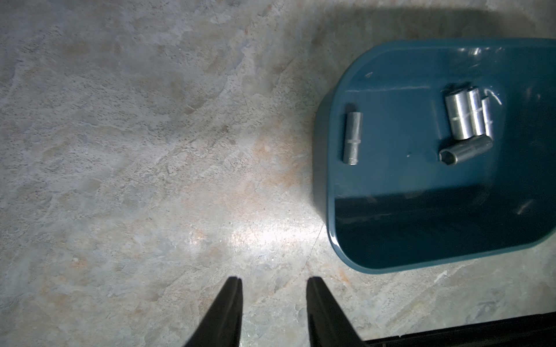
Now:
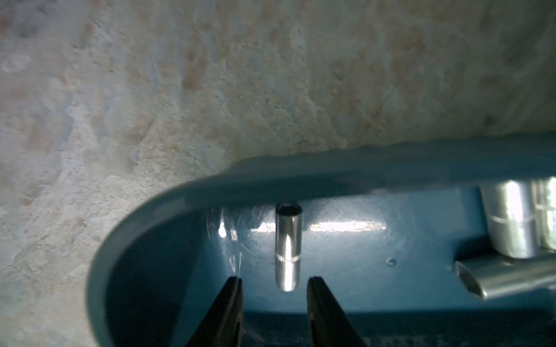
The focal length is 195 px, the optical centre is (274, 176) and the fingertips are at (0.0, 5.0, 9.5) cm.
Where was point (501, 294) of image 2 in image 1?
[463, 159]
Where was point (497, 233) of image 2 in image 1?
[455, 128]
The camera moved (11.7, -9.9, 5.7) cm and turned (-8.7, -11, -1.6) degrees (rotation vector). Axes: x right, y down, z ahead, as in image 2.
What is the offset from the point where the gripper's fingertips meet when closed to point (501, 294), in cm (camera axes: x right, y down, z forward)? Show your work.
Same point in image 1: (463, 159)
Lens distortion: small
Corrected for the turn = (463, 159) rotated by (8.7, 11, 1.6) degrees = (562, 127)
Shift in y = 127 - 294 = -167 px
Pixels from centre = 127 - 176 = -49 px
Depth = (focal length × move down - pixels from centre × move ahead) / shift = (195 × (-9.9) - (-49) × 5.7) / (-167) = (-1930.5 - (-279.3)) / (-167) = -1651.2 / (-167) = 9.9 cm
Right of the camera ≈ 11.6 cm
Down from the camera ≈ 5.6 cm
From the fingertips = (right, down, depth) - fingertips = (11.6, 5.6, 9.9) - (0.0, 5.0, 9.5) = (11.6, 0.6, 0.4) cm
Would the fingertips close on that exact spot? no
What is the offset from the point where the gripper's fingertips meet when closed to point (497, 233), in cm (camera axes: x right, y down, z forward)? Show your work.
Same point in image 1: (455, 128)
Lens distortion: small
Corrected for the turn = (455, 128) rotated by (8.7, 11, 1.6) degrees = (559, 86)
Shift in y = 86 - 233 = -147 px
Pixels from centre = 86 - 176 = -90 px
Depth = (focal length × move down - pixels from centre × move ahead) / shift = (195 × (-9.9) - (-90) × 5.7) / (-147) = (-1930.5 - (-513)) / (-147) = -1417.5 / (-147) = 9.6 cm
Right of the camera = (x - centre x) × depth / focal length = (497 - 274) × 9.6 / 195 = 11.0 cm
Down from the camera = (y - centre y) × depth / focal length = (233 - 176) × 9.6 / 195 = 2.8 cm
From the fingertips = (right, down, depth) - fingertips = (11.0, 2.8, 9.6) - (0.0, 5.0, 9.5) = (11.0, -2.2, 0.1) cm
Would the fingertips close on that exact spot? no
